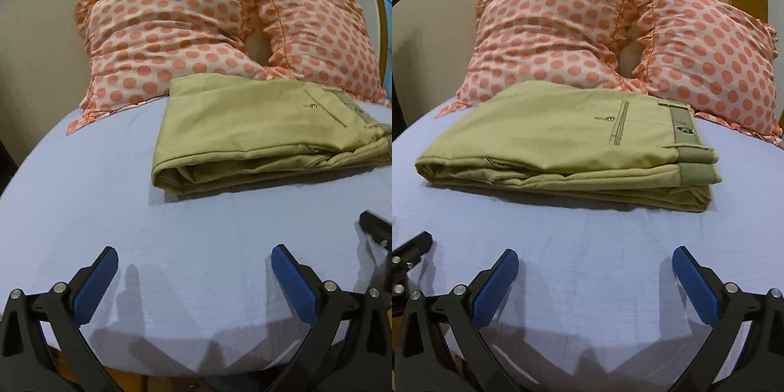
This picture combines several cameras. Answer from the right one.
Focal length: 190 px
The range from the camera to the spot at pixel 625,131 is 0.19 metres.
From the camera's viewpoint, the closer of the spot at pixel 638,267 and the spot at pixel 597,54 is the spot at pixel 638,267.
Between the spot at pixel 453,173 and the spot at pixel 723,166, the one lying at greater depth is the spot at pixel 723,166.
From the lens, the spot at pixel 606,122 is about 0.21 metres away.
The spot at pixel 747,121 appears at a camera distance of 0.28 metres.
